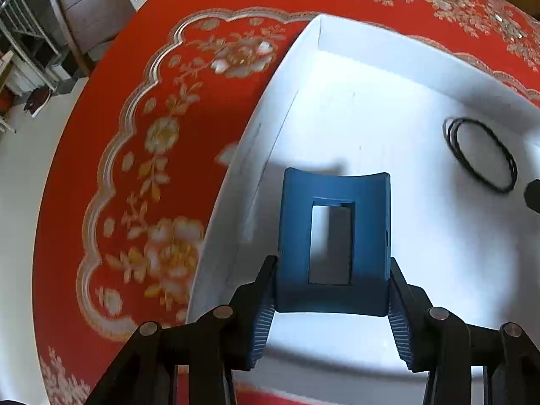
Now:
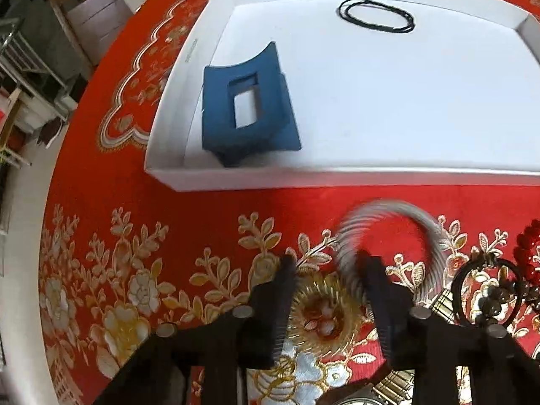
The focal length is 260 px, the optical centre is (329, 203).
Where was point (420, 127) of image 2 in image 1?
hidden
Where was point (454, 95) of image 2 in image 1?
hidden
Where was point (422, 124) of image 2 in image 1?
hidden
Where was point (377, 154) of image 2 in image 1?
hidden
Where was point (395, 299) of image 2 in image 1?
on the gripper
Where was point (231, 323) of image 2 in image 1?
on the gripper
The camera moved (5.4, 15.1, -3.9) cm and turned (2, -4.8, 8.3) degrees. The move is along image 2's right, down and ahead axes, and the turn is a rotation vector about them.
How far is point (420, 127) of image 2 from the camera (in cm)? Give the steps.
Match in image 1: hidden, so can't triangulate
Estimated depth ≈ 15.0 cm
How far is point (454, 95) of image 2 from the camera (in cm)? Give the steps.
Match in image 1: hidden, so can't triangulate
Estimated depth ≈ 15.9 cm
